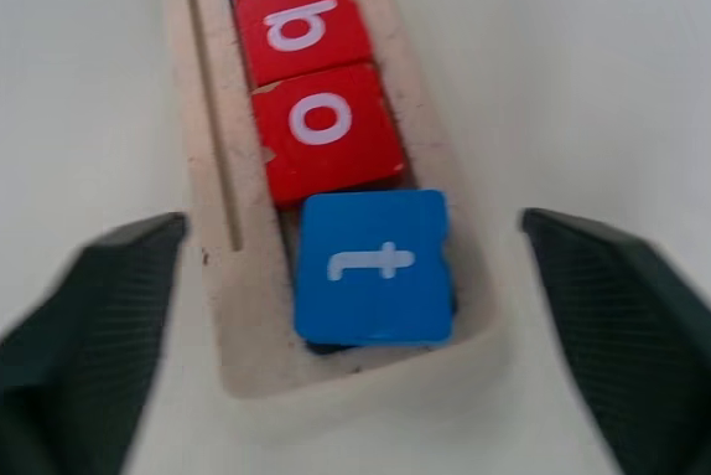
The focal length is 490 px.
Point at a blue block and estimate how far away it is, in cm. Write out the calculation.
Position in the image: (372, 274)
Edges: (373, 192), (373, 344)
Size in the image = 344 - 192 = 152 px
Physical size ~ 3.1 cm
Distance from the camera = focal length * physical size / size in the image = 490 * 3.1 / 152 = 10.0 cm
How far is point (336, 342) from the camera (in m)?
0.096
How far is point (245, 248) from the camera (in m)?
0.110
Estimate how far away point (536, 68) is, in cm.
12.8
